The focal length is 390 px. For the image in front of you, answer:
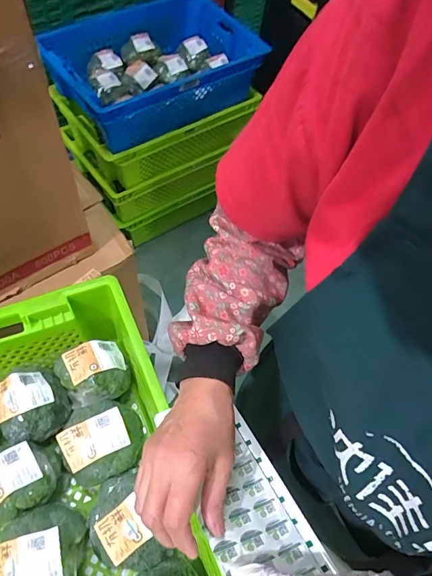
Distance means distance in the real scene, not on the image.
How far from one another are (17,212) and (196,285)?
0.471 meters

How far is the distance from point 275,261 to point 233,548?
27.0 cm

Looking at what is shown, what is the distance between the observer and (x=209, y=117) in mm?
1271

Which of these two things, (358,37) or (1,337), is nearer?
(358,37)

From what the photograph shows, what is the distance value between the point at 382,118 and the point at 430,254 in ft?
0.251

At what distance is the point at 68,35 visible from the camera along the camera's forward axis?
1204mm

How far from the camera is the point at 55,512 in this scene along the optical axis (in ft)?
1.631

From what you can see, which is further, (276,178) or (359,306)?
(276,178)

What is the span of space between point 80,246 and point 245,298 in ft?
1.840

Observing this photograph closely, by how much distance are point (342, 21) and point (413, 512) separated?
0.296 meters

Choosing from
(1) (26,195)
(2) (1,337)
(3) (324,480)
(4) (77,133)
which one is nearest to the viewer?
(3) (324,480)

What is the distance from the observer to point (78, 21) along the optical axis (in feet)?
3.966

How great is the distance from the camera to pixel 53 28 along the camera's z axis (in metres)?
1.178

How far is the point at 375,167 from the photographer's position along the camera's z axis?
239 millimetres

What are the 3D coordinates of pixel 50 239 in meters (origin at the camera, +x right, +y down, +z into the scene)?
(-0.332, -0.093, 0.775)

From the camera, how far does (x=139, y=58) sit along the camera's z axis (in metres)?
1.257

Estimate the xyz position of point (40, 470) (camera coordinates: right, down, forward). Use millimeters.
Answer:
(-250, 260, 513)

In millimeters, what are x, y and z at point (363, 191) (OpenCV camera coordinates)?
(90, -57, 250)

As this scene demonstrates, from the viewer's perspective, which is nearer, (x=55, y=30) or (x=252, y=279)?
(x=252, y=279)

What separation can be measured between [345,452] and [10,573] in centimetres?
45.0

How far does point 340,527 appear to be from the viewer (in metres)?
0.372

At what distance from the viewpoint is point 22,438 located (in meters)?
0.544

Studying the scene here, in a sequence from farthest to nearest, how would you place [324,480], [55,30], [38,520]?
[55,30] > [38,520] > [324,480]
